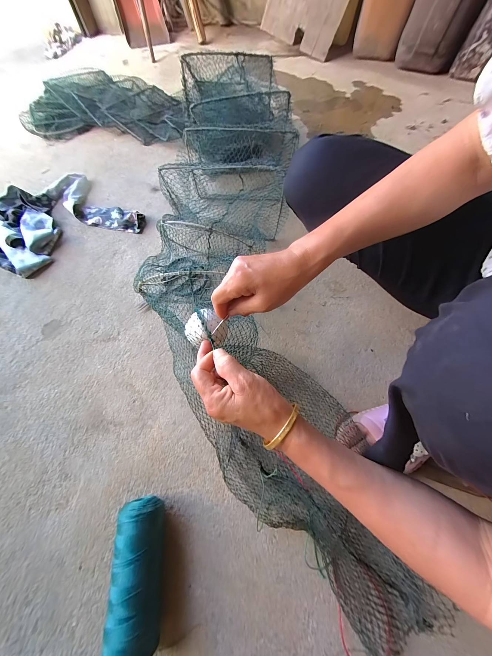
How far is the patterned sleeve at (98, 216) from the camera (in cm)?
65.8
